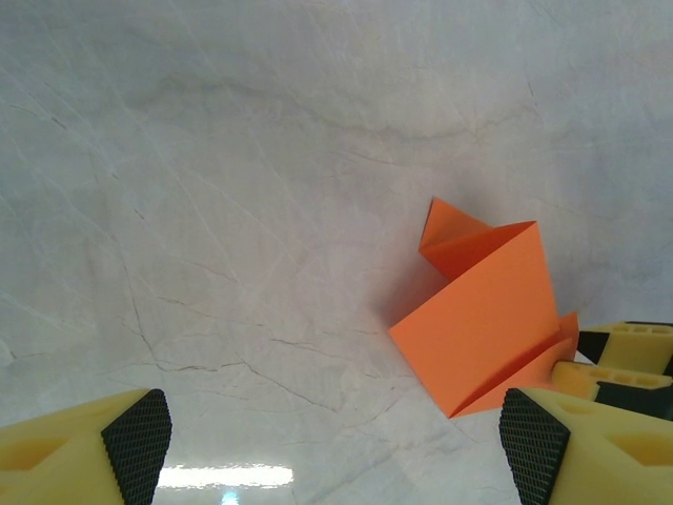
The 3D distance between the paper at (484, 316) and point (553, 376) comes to four inches.
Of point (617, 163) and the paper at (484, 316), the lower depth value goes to the paper at (484, 316).
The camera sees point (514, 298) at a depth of nine inches.
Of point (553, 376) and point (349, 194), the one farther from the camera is point (553, 376).
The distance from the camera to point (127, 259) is six inches.
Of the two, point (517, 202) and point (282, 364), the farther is point (517, 202).
